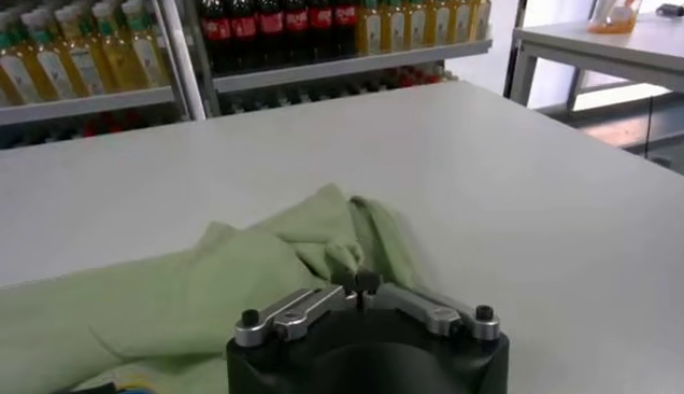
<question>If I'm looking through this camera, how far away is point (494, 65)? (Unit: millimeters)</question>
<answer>1773 millimeters</answer>
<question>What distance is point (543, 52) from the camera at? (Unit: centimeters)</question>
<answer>93.4 centimeters</answer>
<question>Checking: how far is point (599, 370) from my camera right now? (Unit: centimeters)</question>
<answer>18.2 centimeters</answer>
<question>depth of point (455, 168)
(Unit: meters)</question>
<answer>0.368 meters</answer>
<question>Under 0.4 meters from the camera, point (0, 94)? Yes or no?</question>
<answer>no</answer>
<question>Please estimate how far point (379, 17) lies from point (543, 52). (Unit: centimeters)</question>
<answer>45.6 centimeters</answer>
